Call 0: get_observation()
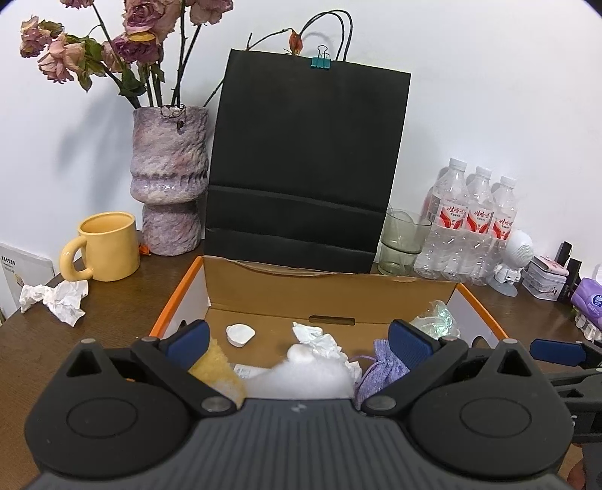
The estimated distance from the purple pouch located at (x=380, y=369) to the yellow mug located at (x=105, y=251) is 36.7 cm.
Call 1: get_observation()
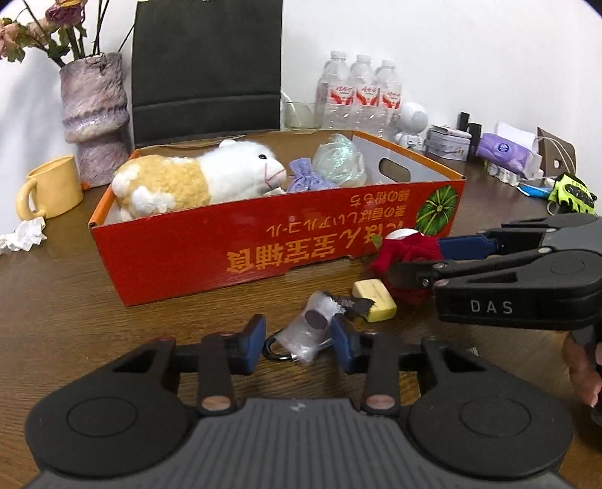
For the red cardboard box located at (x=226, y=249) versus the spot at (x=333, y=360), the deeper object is the red cardboard box located at (x=226, y=249).
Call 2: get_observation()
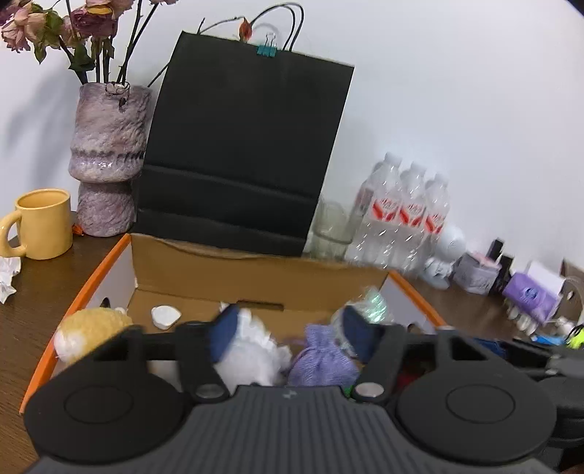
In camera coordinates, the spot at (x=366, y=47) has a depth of 38.9 cm.
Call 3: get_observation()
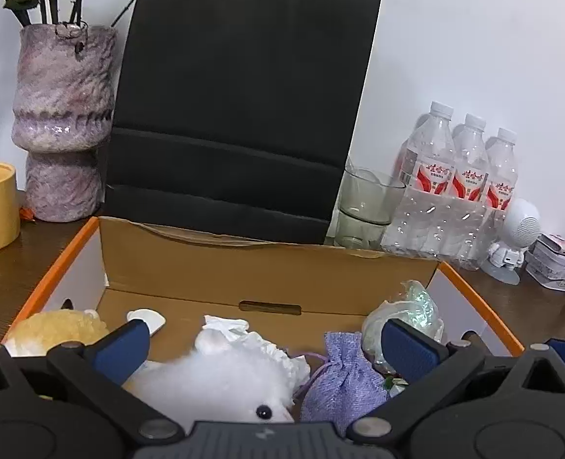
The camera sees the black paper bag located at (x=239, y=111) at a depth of 35.6 cm.
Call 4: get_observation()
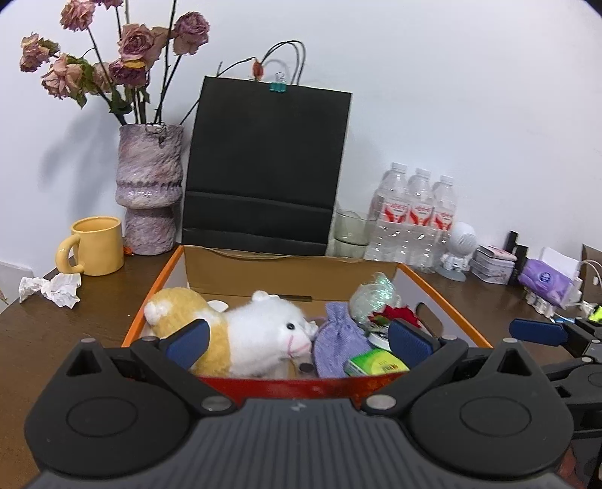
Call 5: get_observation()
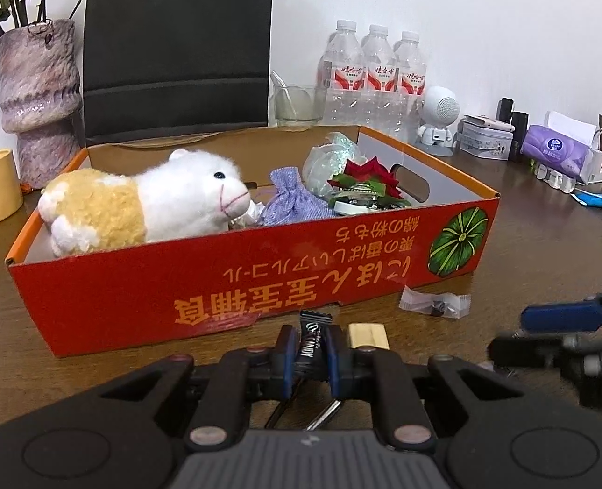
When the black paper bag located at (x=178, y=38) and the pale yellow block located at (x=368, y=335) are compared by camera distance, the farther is the black paper bag.
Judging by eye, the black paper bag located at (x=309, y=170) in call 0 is 36.6 cm from the camera.
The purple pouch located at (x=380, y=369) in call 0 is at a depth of 23.5 cm.
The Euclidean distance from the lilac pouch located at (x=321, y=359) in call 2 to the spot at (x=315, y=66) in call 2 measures 35.3 cm.
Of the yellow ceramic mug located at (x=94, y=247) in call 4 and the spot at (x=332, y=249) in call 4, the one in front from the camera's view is the yellow ceramic mug located at (x=94, y=247) in call 4.
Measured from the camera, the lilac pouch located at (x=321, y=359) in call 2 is 22.9 cm away.
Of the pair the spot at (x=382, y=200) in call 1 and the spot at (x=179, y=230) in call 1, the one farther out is the spot at (x=382, y=200) in call 1.
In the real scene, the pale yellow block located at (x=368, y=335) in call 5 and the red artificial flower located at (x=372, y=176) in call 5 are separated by 15.0 cm, point to point.
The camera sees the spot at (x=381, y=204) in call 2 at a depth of 46.1 cm.
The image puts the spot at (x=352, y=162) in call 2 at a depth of 48.4 cm.
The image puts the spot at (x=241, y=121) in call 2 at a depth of 33.0 cm.
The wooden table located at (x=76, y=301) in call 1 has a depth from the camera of 17.9 cm.
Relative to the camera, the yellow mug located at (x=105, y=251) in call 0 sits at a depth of 31.9 cm.
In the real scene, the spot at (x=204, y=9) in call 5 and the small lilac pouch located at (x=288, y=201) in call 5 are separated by 29.3 cm, point to point.
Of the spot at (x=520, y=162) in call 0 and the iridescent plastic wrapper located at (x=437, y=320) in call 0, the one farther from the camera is the spot at (x=520, y=162) in call 0.
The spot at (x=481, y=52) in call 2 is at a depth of 39.4 cm.
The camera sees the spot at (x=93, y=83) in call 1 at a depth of 29.7 cm.
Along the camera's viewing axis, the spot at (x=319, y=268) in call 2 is 32.1 cm out.
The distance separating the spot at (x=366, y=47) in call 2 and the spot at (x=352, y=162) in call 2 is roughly 23.1 cm.
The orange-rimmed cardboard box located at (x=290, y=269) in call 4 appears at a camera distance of 39.5 cm.
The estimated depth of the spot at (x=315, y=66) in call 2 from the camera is 30.9 cm.
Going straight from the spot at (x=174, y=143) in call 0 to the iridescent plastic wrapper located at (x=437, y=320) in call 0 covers 40.0 cm.
